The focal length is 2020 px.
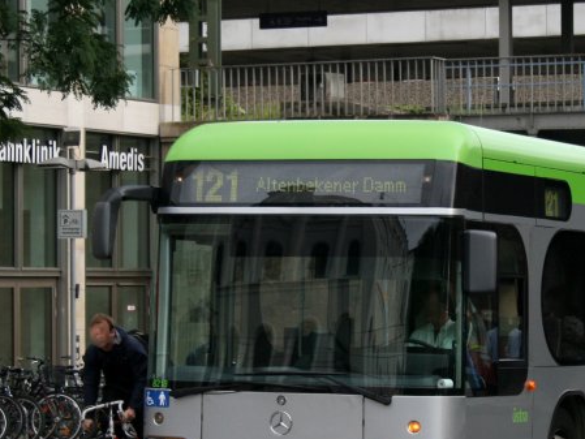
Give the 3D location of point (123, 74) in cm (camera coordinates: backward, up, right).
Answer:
(-2250, 160, -187)

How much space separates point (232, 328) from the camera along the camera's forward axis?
1351 cm

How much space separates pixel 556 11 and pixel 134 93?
3542cm

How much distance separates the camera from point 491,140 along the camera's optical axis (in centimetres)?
1397

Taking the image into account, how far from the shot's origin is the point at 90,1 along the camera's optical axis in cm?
2168

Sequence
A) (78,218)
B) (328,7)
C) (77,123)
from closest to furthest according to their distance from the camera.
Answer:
(78,218)
(77,123)
(328,7)

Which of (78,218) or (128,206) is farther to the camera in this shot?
(128,206)

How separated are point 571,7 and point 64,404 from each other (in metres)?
24.6

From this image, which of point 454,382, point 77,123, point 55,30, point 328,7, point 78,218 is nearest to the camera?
point 454,382

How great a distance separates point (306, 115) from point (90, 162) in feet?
23.0

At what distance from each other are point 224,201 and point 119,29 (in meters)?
21.8

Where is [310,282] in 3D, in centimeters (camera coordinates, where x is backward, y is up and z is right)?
(-1327, -41, 12)

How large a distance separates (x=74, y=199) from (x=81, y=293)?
7.04 feet

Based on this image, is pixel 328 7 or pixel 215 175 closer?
pixel 215 175

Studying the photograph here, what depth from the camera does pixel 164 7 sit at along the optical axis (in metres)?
22.4

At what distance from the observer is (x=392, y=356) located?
43.0 feet

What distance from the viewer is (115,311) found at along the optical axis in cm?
3568

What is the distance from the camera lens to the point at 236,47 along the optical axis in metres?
70.7

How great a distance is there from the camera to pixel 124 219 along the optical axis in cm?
3573

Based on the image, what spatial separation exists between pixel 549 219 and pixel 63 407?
1141 centimetres

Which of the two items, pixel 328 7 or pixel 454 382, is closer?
pixel 454 382

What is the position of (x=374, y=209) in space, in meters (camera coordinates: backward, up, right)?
(-13.35, 0.07, 0.54)

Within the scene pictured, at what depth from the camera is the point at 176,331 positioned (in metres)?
13.7
